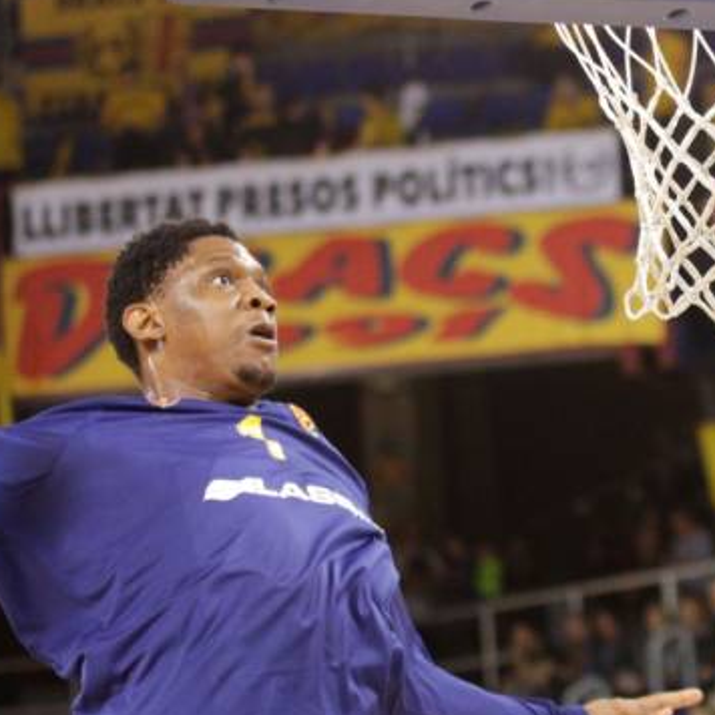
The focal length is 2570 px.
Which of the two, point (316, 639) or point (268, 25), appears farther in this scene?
point (268, 25)

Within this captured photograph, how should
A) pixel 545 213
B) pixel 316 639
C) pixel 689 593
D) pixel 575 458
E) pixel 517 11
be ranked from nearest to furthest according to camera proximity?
pixel 316 639 → pixel 517 11 → pixel 545 213 → pixel 689 593 → pixel 575 458

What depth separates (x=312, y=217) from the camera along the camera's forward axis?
15.6 metres

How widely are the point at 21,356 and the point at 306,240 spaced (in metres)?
1.87

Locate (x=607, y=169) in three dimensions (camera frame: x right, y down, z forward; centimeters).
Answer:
(148, -111, 1528)

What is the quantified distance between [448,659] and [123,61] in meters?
6.61

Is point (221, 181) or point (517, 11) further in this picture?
point (221, 181)

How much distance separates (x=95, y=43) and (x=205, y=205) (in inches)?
86.5

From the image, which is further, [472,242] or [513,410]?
[513,410]

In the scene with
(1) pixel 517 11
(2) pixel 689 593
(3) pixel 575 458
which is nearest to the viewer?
(1) pixel 517 11

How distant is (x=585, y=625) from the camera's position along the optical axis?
19.2 meters

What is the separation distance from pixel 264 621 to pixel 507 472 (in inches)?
877

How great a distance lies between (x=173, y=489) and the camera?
3.69m

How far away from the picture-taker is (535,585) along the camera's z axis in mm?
22438

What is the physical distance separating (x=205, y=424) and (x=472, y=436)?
2171cm

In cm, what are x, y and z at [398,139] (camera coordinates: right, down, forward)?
(26, -137, 1623)

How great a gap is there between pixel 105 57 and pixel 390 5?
1329 centimetres

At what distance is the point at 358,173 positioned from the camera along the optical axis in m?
15.6

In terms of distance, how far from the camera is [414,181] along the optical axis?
51.2 ft

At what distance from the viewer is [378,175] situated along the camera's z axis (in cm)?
1564

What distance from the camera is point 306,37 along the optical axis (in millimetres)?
17560

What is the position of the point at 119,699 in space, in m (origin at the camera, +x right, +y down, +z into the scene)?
(-0.34, 0.49, 3.63)

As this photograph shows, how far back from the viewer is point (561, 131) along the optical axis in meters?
15.6
